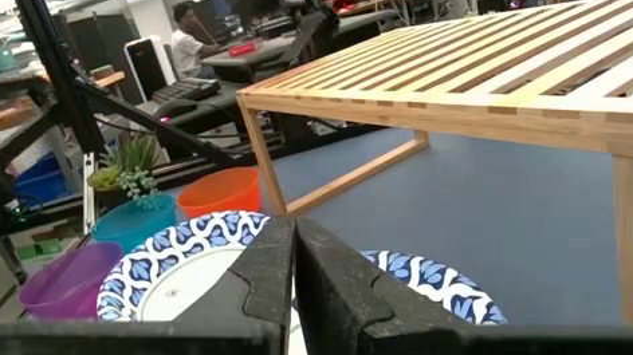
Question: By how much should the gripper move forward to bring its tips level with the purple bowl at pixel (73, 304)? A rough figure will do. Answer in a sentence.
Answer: Along where the gripper points, the separation between its tips and the purple bowl is 296 millimetres.

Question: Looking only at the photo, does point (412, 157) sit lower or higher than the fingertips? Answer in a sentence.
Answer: In the photo, point (412, 157) appears higher than the fingertips.

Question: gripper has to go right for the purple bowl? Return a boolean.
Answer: False

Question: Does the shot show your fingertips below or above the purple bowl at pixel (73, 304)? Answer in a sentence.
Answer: In the shot, the fingertips are above the purple bowl at pixel (73, 304).

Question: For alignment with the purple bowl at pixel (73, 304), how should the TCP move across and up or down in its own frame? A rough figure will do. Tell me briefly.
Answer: Shift 209 millimetres left and 260 millimetres down.

